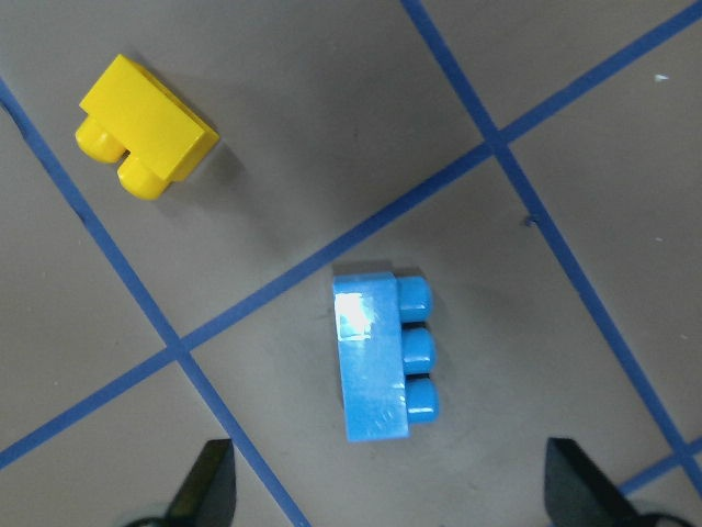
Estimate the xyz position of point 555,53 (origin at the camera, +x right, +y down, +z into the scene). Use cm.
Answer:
(11.5, -12.0, 29.2)

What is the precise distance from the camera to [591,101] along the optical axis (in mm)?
295

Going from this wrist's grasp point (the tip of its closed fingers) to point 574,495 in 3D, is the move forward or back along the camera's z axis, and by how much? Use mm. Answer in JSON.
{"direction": "back", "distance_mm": 34}

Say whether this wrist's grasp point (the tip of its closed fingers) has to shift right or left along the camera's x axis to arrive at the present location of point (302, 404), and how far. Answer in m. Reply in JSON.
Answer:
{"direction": "left", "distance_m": 0.046}

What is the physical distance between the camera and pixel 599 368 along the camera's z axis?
0.316 metres

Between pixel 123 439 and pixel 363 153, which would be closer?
pixel 363 153

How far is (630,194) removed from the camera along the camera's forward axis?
0.302m

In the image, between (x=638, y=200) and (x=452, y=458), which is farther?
(x=452, y=458)

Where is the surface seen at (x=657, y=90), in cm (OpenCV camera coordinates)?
(17.5, -10.0, 29.4)

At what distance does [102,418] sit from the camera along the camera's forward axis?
324mm

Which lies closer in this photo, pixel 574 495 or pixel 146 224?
pixel 574 495

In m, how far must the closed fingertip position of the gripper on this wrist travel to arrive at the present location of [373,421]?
0.132

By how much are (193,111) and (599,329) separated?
10.96 inches

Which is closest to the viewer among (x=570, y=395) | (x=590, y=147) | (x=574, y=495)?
(x=574, y=495)

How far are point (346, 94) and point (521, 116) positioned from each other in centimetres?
10.3

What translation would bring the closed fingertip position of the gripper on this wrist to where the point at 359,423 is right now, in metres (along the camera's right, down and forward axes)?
(-0.010, 0.033, 0.128)

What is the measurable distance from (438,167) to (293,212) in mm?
90

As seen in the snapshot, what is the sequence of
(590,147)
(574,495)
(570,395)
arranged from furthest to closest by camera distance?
1. (570,395)
2. (590,147)
3. (574,495)

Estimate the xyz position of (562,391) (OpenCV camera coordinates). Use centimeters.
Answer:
(13.0, 8.1, 31.8)

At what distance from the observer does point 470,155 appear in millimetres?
299

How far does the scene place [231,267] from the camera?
1.016 feet

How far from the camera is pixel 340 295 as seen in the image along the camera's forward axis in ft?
0.923

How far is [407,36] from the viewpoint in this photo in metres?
0.291

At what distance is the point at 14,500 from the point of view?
1.091ft

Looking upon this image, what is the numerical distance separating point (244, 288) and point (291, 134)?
97 millimetres

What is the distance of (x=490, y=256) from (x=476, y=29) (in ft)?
0.432

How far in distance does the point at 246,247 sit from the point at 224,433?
120 millimetres
